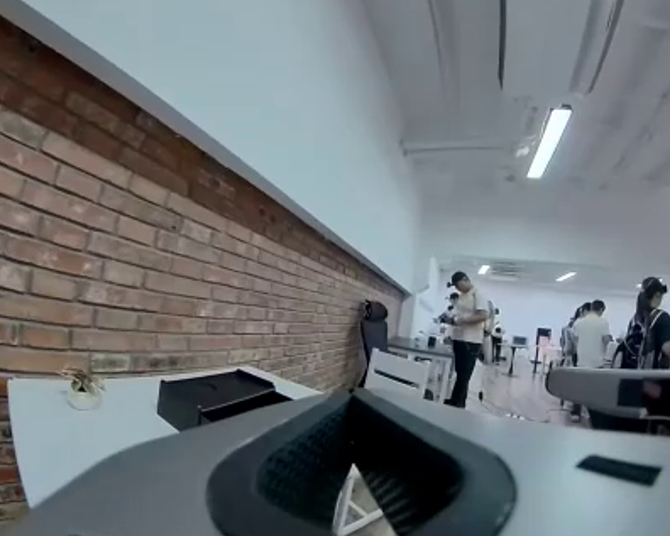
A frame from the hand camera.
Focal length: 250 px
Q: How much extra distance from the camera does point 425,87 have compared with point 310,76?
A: 103.3 cm
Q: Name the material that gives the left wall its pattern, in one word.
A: Brick
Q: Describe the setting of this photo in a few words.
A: A large indoor room with people
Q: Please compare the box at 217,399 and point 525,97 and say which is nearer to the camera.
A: the box at 217,399
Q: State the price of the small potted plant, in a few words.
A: Can't tell from the photo
